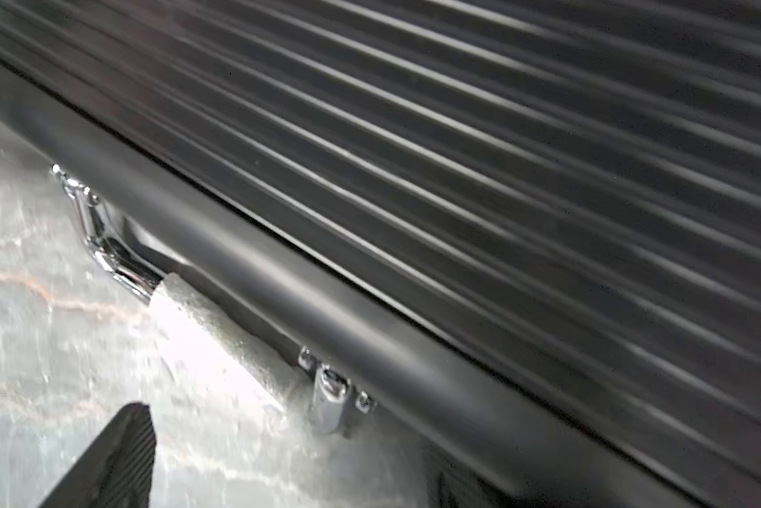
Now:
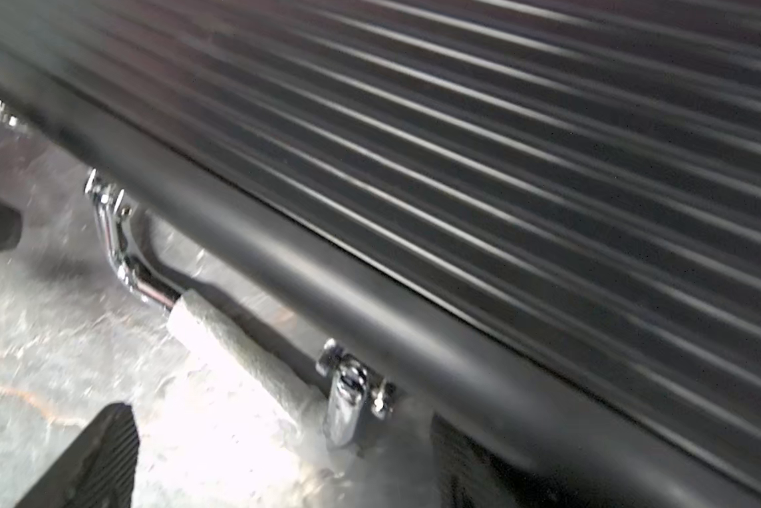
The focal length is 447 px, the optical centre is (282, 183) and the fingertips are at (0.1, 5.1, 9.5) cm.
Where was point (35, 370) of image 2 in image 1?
[35, 257]
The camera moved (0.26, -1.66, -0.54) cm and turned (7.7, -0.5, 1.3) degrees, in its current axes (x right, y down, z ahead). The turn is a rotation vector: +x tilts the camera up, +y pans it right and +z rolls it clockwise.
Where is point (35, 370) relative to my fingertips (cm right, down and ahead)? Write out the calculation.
Match in image 1: (35, 257)
Lens distortion: small, but non-square pixels can throw off triangulation
Depth by eye ≈ 18.2 cm
Right of the camera ≈ -10.1 cm
Down from the camera ≈ 7.1 cm
From the fingertips = (right, down, depth) - fingertips = (-10.1, 7.1, 18.2) - (0.1, 5.1, 9.5) = (-10.2, 2.0, 8.7) cm
Would the fingertips close on that exact spot? no
